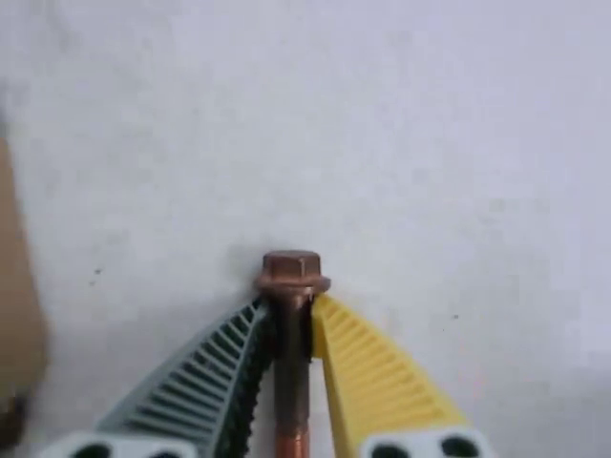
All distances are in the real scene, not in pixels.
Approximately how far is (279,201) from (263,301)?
0.117 feet

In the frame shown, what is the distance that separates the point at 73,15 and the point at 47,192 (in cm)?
5.3

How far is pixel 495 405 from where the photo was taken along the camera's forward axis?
16.1 cm

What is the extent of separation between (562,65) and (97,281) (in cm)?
18.2

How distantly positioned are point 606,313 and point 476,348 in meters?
0.059

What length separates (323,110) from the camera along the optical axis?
142mm

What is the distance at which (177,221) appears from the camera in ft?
0.443

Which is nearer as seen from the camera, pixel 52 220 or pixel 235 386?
pixel 235 386

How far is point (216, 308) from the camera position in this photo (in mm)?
138

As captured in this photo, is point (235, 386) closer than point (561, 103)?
Yes

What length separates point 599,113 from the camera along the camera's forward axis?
16.9 cm

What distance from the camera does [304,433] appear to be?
0.122m

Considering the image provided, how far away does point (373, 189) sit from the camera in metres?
0.148

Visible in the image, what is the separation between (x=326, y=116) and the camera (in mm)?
142

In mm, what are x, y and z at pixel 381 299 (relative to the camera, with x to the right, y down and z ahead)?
(27, 23, 150)

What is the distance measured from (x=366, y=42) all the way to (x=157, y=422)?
126 mm

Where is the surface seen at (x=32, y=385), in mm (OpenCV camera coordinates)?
(-80, 45, 127)

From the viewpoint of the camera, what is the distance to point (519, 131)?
0.160m

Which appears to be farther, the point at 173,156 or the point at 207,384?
the point at 173,156

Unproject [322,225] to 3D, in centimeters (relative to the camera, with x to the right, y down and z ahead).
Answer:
(0.6, -0.3, 14.5)

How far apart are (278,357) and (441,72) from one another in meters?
0.111
